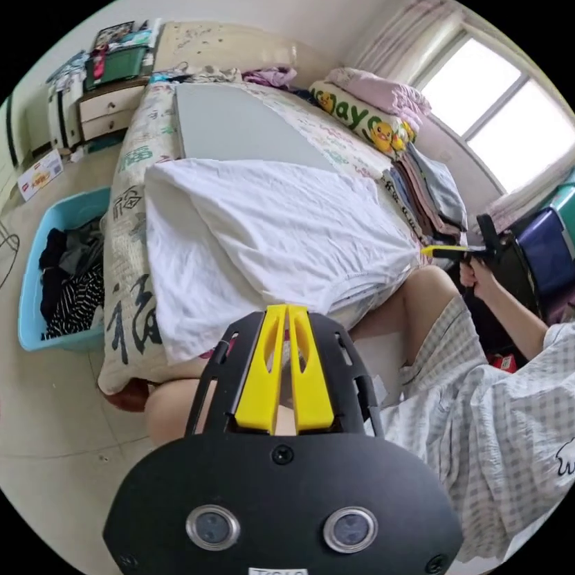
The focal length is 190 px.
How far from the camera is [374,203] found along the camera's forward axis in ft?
1.787

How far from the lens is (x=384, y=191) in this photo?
26.35 inches

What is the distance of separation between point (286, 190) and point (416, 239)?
497 mm

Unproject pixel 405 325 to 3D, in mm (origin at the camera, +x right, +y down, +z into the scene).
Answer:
(337, 104, 489)

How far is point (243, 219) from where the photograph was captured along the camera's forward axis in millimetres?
281

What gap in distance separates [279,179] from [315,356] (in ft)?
1.203

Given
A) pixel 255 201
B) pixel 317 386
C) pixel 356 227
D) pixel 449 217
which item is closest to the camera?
pixel 317 386

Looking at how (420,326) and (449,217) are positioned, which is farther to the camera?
(449,217)

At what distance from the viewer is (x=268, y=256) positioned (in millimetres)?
266

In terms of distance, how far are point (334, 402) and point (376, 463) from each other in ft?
0.091

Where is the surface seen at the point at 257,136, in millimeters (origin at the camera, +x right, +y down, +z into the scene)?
(-85, -439, 466)

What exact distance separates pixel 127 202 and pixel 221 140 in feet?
0.925

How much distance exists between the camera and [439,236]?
23.47 inches

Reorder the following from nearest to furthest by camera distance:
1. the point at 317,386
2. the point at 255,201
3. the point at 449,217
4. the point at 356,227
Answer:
the point at 317,386 → the point at 255,201 → the point at 356,227 → the point at 449,217

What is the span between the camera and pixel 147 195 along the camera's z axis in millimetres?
259

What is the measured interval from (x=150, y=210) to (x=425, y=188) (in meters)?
0.863

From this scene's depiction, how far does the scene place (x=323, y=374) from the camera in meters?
0.074

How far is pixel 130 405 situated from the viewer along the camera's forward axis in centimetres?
26.8

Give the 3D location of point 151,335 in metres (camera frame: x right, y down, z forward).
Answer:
(-0.148, 0.049, 0.177)

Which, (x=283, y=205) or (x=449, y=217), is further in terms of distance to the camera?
(x=449, y=217)

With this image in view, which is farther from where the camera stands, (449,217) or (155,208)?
(449,217)

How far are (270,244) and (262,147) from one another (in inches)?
13.52

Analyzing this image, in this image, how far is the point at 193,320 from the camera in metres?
0.198
